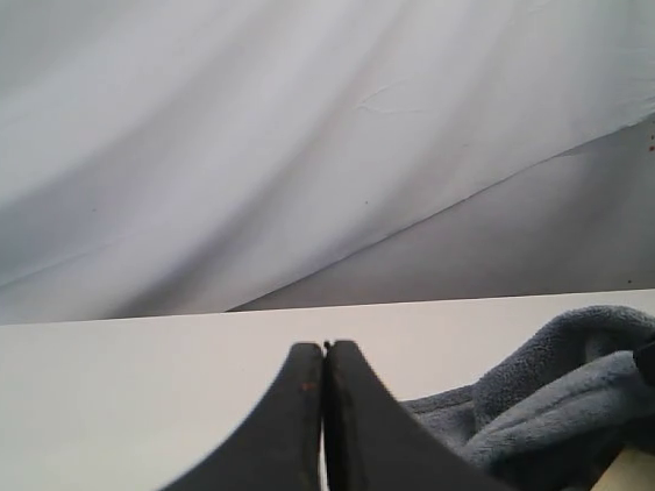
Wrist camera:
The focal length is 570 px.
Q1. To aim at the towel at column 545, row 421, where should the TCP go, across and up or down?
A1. Right 3.6 inches, then down 3.0 inches.

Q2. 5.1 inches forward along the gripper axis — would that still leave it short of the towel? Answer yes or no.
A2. No.

